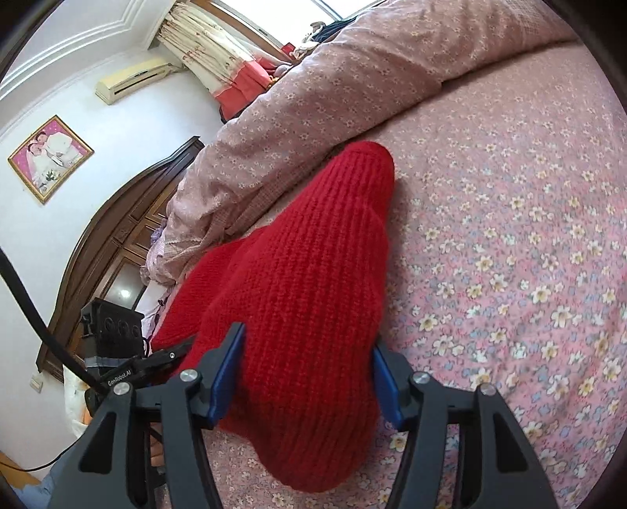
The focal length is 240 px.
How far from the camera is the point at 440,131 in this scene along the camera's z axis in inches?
7.88

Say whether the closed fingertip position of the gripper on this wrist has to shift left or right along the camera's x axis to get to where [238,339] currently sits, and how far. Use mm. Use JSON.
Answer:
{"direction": "left", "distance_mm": 30}

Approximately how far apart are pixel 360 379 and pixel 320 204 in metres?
0.097

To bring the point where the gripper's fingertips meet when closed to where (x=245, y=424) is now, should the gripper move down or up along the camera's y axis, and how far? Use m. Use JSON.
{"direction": "down", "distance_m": 0.037}

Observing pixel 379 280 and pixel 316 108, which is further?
pixel 316 108

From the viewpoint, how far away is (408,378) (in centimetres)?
7.5

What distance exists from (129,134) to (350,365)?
2.205 meters

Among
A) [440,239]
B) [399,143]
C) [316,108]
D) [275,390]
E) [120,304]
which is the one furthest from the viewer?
[120,304]

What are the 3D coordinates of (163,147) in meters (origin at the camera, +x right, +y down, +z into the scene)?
(-1.161, -1.008, 1.564)

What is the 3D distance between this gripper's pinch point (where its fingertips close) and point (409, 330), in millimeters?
63

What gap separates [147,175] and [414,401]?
1929mm

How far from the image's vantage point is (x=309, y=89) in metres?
0.275

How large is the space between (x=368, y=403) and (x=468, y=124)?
0.866 ft

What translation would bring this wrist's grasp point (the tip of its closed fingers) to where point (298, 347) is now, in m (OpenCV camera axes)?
(-0.003, -0.004, -0.035)

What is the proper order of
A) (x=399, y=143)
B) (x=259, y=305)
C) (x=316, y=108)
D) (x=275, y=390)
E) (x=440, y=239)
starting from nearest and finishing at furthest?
1. (x=275, y=390)
2. (x=259, y=305)
3. (x=440, y=239)
4. (x=399, y=143)
5. (x=316, y=108)

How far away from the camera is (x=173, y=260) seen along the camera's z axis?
2.026 feet

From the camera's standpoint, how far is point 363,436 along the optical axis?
0.285 ft

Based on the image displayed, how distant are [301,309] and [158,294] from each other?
1029 mm

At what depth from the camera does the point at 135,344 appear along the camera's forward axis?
23.6cm

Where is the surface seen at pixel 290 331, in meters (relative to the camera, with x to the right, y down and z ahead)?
(-0.005, 0.026, 0.098)

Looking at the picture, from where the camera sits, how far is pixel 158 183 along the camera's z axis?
1.469 m

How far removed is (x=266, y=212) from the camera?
45.3cm

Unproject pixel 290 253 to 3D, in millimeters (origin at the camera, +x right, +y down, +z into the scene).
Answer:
(-6, -7, 116)

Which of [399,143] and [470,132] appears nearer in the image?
[470,132]

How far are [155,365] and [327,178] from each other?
0.675 ft

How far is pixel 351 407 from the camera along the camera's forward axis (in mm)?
85

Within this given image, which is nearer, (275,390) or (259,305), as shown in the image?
(275,390)
